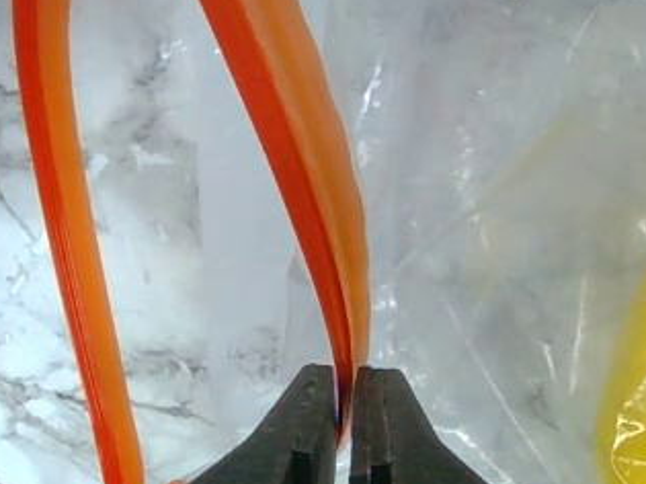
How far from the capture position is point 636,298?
0.215 meters

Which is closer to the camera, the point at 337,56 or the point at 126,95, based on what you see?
the point at 337,56

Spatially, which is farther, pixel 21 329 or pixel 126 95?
pixel 21 329

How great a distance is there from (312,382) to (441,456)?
0.122ft

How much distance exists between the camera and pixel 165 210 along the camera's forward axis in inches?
11.54

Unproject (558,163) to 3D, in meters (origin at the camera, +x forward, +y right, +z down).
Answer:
(0.213, 0.058, -0.019)

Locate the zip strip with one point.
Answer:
(234, 46)

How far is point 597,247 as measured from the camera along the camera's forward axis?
21.6cm

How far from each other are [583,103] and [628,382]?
0.065 m

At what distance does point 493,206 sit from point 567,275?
26mm

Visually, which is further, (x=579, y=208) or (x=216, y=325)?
(x=216, y=325)

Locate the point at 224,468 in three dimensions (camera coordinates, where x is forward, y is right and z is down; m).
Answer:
(0.098, -0.011, 0.025)

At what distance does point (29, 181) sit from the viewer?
0.325 metres

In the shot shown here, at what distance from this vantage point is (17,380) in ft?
1.236

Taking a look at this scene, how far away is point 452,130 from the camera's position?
22.6cm

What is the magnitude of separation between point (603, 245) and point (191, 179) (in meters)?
0.130

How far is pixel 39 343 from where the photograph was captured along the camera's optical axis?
1.176 feet

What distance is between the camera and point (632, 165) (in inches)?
8.02
